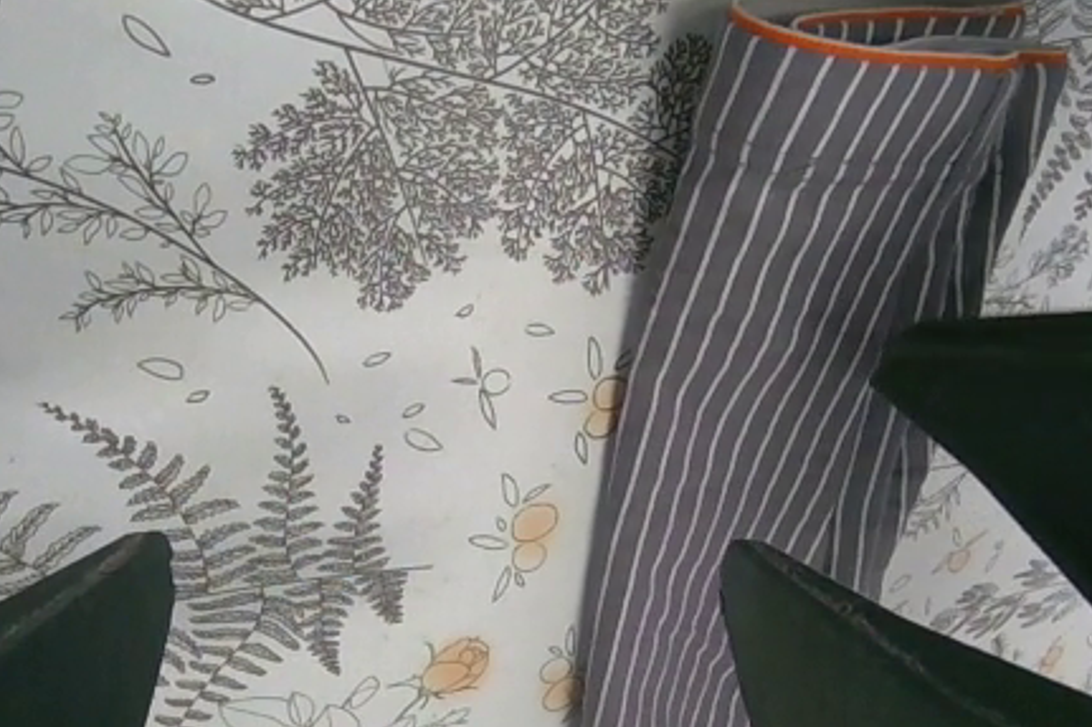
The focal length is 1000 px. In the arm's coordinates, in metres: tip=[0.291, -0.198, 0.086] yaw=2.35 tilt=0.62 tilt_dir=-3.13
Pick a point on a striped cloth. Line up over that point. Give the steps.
Striped cloth: at (865, 130)
Where the gripper would land: (302, 400)
Offset right in the image ≈ 0.102 m
Offset up in the image ≈ 0.052 m
Image right, in the arm's axes = (cos(yaw), sin(yaw)) = (cos(2.35), sin(2.35)) = (-0.703, 0.711)
Image up, in the arm's axes = (-sin(yaw), cos(yaw)) = (-0.711, -0.703)
Move = offset right × image right + offset up × image up = 0.102 × (-0.703, 0.711) + 0.052 × (-0.711, -0.703) = (-0.109, 0.036) m
Goal = tip + move = (0.291, -0.198) + (-0.109, 0.036) = (0.182, -0.162) m
Length of the move = √((-0.109)² + 0.036²) = 0.115 m
Lined up before the move (within 0.02 m)? 0.115 ≥ 0.02, so no
